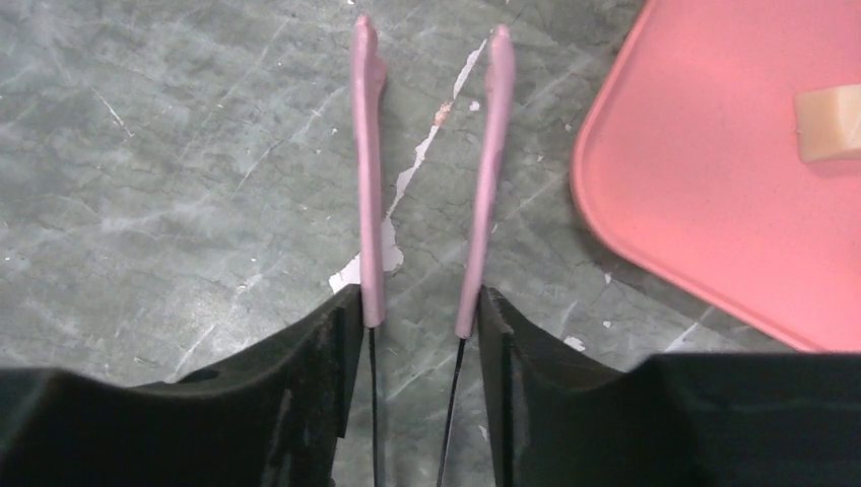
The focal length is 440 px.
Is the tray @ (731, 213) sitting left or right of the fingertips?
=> right
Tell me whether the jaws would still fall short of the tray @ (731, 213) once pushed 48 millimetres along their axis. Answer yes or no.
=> no
